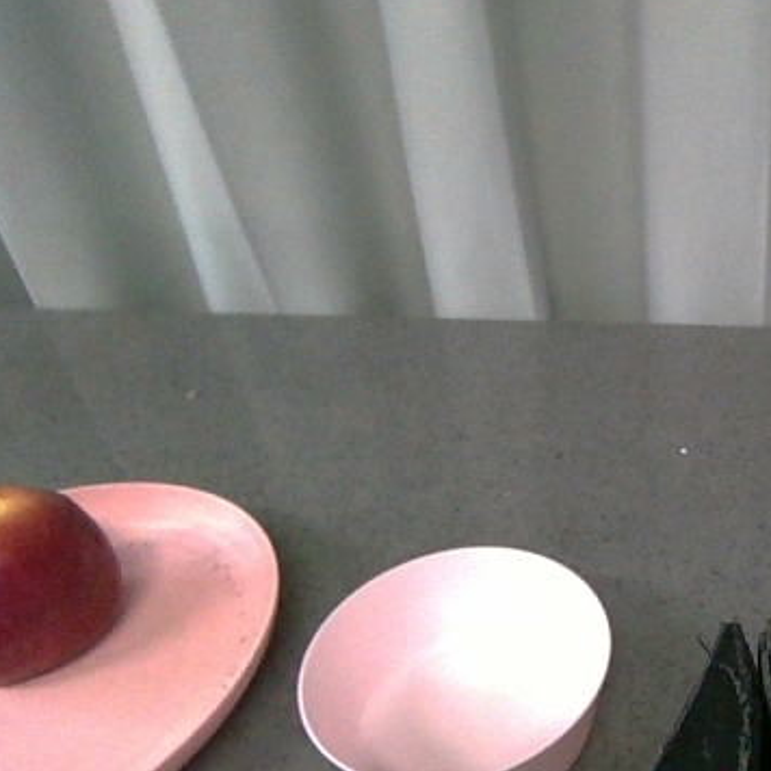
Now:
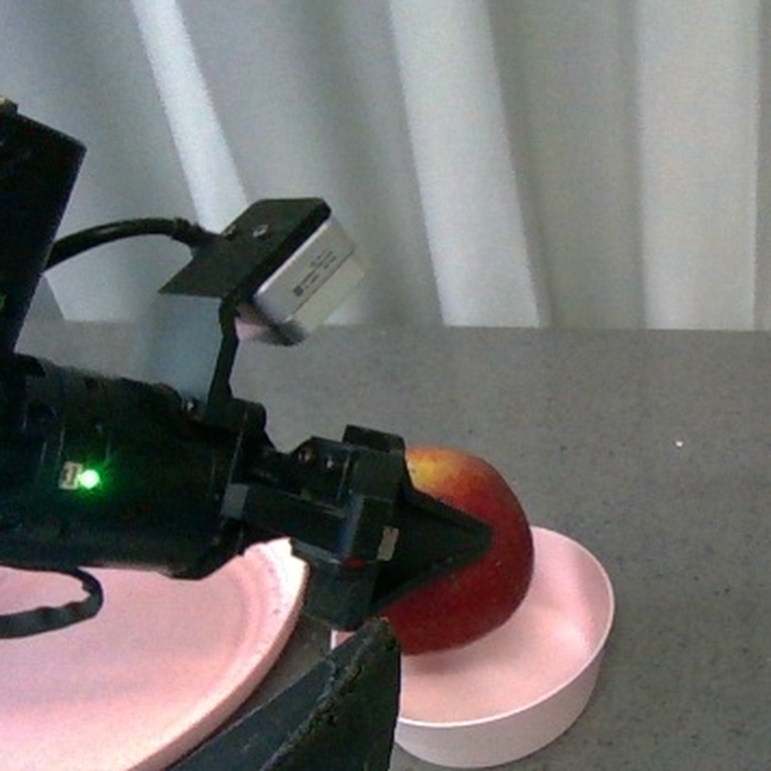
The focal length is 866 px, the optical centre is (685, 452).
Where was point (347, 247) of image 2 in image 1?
moved
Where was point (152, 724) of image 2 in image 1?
[103, 769]
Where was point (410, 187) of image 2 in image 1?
[401, 173]
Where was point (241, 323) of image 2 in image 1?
moved
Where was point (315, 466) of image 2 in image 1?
moved
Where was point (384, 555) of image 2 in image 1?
moved
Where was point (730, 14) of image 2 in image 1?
out of view
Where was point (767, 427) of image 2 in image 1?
out of view
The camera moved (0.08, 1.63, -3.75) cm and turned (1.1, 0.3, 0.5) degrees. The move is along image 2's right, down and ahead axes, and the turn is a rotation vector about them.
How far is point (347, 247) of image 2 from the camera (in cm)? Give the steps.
Match in image 1: it moved, so can't triangulate
Depth ≈ 28.4 cm
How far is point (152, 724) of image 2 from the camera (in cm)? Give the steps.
Match in image 1: (103, 769)
Lens distortion: small
Without the rotation = (103, 769) rotated by (-1.1, -0.3, -0.5) degrees = (95, 794)
Parallax in y = 794 - 724 = 70 px
Pixels from centre = 794 - 452 = 342 px
Depth = (focal length * move down - pixels from centre * move ahead) / parallax = (866 * 1.63 - 342 * (-3.75)) / 70 = (1411.58 - (-1282.5)) / 70 = 2694.08 / 70 = 38.5 cm
